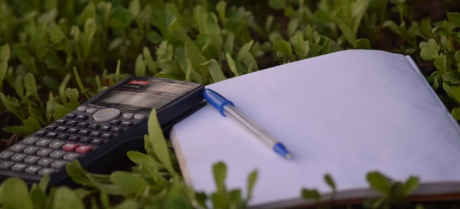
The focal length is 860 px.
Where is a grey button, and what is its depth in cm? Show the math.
Position in the image: (106, 114)
Edge pixels: (92, 117), (120, 112)
Apparent size = √((120 - 92)² + (117 - 112)²) = 28 px
Physical size ≈ 3.0 cm
Depth = focal length · physical size / apparent size = 860 · 3.0 / 28 = 92.1 cm
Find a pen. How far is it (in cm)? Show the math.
Position in the image: (244, 121)
Edge pixels: (203, 91), (290, 157)
Apparent size = √((290 - 203)² + (157 - 91)²) = 109 px
Physical size ≈ 10.9 cm
Depth = focal length · physical size / apparent size = 860 · 10.9 / 109 = 86.0 cm
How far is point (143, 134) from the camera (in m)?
0.874
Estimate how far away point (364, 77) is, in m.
0.904
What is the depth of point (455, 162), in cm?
77.5
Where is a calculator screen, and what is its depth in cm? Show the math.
Position in the image: (142, 95)
Edge pixels: (91, 102), (193, 88)
Apparent size = √((193 - 91)² + (102 - 88)²) = 103 px
Physical size ≈ 11.3 cm
Depth = focal length · physical size / apparent size = 860 · 11.3 / 103 = 94.3 cm
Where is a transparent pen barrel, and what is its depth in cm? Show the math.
Position in the image: (249, 125)
Edge pixels: (224, 106), (274, 144)
Apparent size = √((274 - 224)² + (144 - 106)²) = 63 px
Physical size ≈ 6.1 cm
Depth = focal length · physical size / apparent size = 860 · 6.1 / 63 = 83.3 cm
